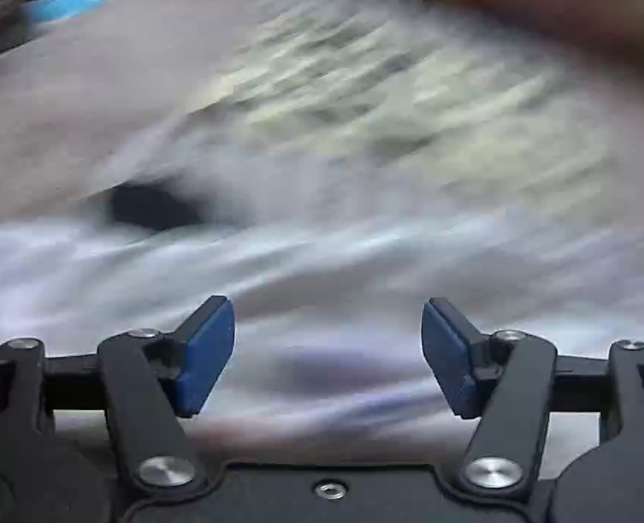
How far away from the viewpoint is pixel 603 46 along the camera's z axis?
605 millimetres

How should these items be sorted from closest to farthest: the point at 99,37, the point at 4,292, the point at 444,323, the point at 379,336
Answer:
the point at 444,323, the point at 4,292, the point at 379,336, the point at 99,37

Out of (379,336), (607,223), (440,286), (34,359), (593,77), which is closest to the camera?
(34,359)

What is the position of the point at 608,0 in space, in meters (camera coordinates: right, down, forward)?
(0.367, -0.320, 0.571)

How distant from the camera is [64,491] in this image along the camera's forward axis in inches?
2.17

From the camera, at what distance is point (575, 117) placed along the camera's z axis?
448 mm

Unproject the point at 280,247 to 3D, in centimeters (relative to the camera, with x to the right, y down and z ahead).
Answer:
(-2.0, -0.7, 26.2)

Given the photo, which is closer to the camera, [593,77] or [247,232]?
[247,232]

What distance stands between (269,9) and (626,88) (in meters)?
0.417

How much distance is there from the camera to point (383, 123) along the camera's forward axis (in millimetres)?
371

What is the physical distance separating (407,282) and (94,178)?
0.570 feet

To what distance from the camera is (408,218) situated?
0.979ft

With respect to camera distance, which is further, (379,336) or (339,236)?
(339,236)

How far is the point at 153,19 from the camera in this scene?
17.94 inches

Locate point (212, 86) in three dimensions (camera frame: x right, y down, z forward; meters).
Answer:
(-0.079, -0.124, 0.374)

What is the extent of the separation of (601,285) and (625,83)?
40.4 cm

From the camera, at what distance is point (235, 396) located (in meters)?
0.185

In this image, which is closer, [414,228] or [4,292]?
[4,292]

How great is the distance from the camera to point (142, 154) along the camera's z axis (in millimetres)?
302

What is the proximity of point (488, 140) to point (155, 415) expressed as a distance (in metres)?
0.354

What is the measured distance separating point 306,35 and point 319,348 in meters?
0.364

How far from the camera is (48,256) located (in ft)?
0.665

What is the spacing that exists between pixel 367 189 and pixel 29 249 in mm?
186
